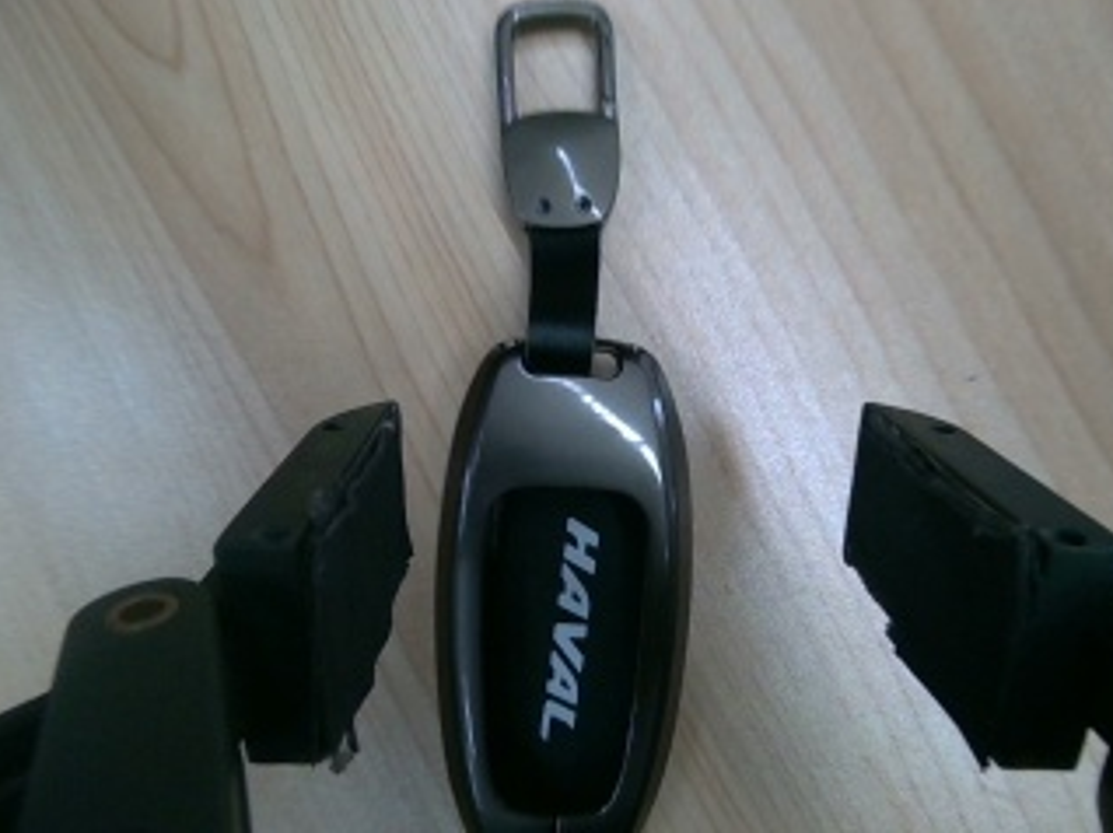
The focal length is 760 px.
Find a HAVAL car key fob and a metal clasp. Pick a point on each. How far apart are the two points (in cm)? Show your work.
HAVAL car key fob: at (565, 544), depth ≈ 12.0 cm
Metal clasp: at (561, 145), depth ≈ 13.1 cm
Gap in the image plane ≈ 6.7 cm
Depth gap = 13.1 - 12.0 = 1.1 cm
Total distance = √(gap in the image plane² + depth gap²) = √(6.7² + 1.1²) = 6.8 cm
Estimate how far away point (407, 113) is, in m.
0.140
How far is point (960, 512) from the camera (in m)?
0.075
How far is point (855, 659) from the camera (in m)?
0.138
